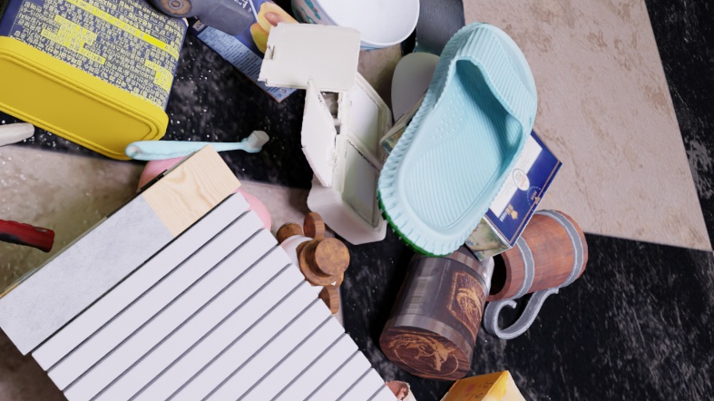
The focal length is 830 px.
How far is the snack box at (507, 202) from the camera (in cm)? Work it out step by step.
Edges: (413, 106), (521, 233)
True size ≈ 15.4 cm
Apparent size = sqrt((521 - 413)^2 + (233 - 106)^2) = 167 px
Distance = focal length * true size / apparent size = 830 * 15.4 / 167 = 76.5 cm
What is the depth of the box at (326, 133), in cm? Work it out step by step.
Edges: (295, 22), (377, 242)
True size ≈ 20.1 cm
Apparent size = sqrt((377 - 295)^2 + (242 - 22)^2) = 235 px
Distance = focal length * true size / apparent size = 830 * 20.1 / 235 = 71.0 cm
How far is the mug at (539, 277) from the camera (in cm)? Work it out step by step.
Edges: (575, 222), (488, 332)
True size ≈ 14.2 cm
Apparent size = sqrt((575 - 488)^2 + (332 - 222)^2) = 140 px
Distance = focal length * true size / apparent size = 830 * 14.2 / 140 = 84.2 cm
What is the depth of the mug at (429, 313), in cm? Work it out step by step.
Edges: (462, 246), (430, 379)
True size ≈ 12.4 cm
Apparent size = sqrt((462 - 430)^2 + (379 - 246)^2) = 137 px
Distance = focal length * true size / apparent size = 830 * 12.4 / 137 = 75.1 cm
